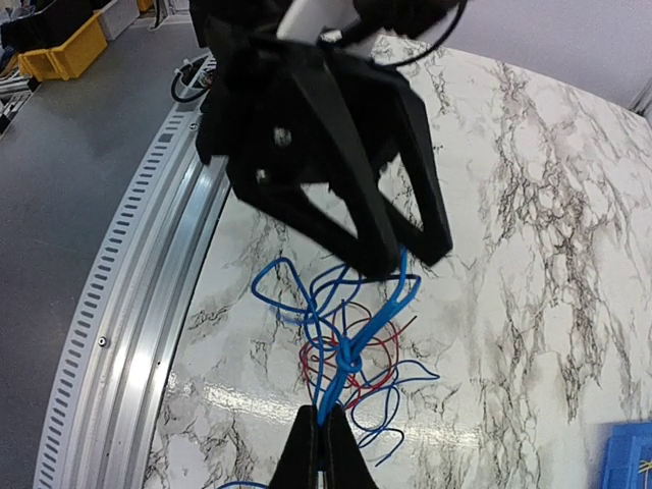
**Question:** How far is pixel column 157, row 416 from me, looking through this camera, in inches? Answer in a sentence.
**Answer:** In this image, the depth of pixel column 157, row 416 is roughly 10.4 in.

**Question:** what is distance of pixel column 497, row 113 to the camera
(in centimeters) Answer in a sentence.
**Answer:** The depth of pixel column 497, row 113 is 42.9 cm.

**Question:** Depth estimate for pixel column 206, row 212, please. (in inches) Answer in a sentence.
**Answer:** Pixel column 206, row 212 appears at a camera distance of 14.0 in.

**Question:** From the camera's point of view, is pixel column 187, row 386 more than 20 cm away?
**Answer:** yep

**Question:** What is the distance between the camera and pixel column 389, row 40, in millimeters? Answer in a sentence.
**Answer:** Relative to the camera, pixel column 389, row 40 sits at a depth of 505 mm.

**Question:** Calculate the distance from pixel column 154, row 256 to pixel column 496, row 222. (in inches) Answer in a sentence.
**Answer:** Measured in 3D, the distance from pixel column 154, row 256 to pixel column 496, row 222 is 14.3 in.

